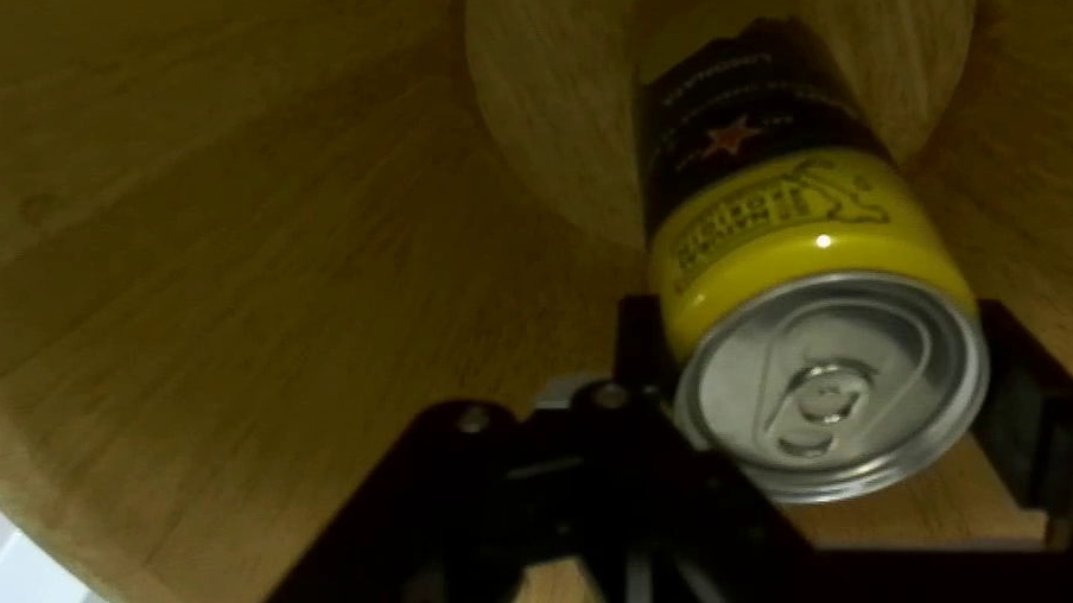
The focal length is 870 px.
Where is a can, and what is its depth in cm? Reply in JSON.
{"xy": [807, 277], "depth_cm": 13.8}
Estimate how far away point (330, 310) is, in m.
0.215
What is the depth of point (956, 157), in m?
0.291
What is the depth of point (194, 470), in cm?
18.1
